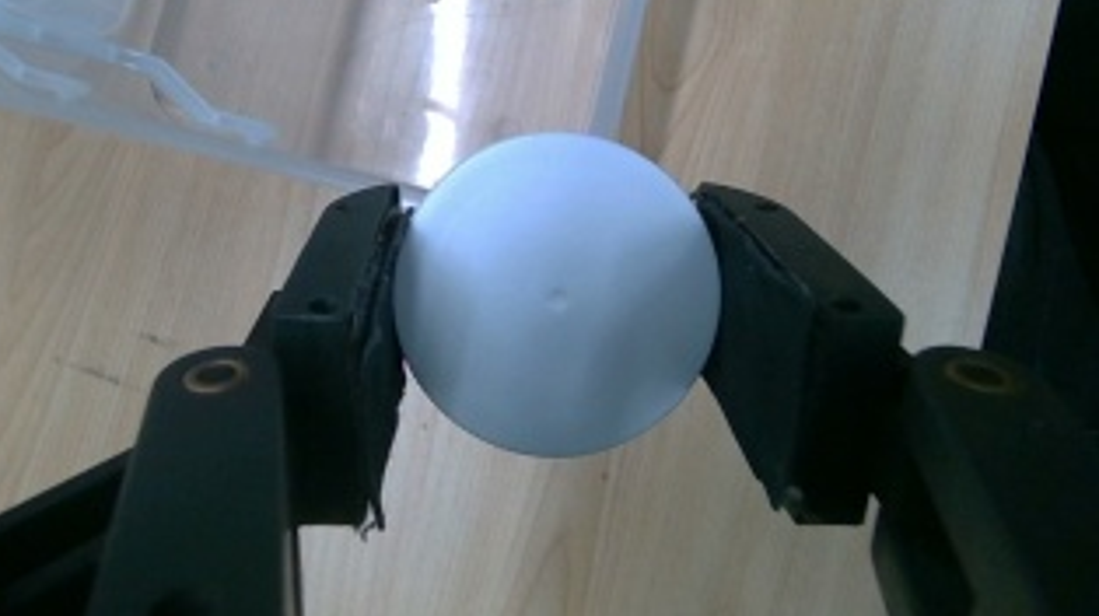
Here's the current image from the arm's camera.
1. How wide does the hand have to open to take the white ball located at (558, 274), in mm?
About 39 millimeters.
